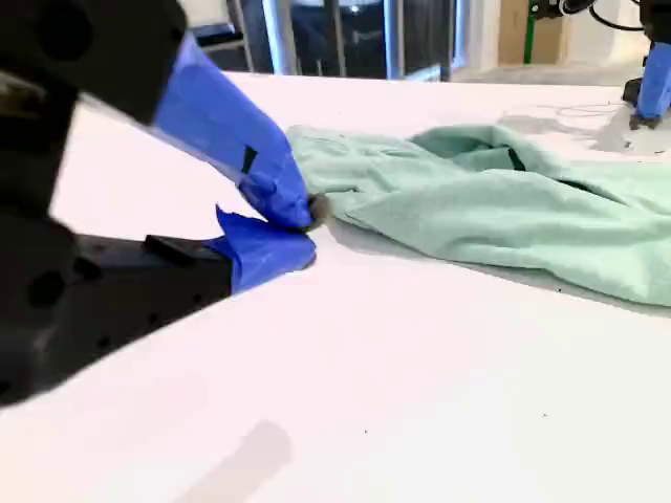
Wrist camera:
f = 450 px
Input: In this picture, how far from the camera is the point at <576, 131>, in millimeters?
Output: Roughly 403 millimeters.
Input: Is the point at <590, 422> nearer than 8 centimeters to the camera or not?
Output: No.
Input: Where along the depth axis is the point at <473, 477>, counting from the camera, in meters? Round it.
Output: Roughly 0.12 meters.
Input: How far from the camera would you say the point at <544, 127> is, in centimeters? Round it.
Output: Roughly 42 centimeters.
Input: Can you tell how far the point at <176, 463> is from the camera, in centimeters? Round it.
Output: Roughly 13 centimeters.
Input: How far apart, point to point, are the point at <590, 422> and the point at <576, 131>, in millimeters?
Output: Roughly 337 millimeters.
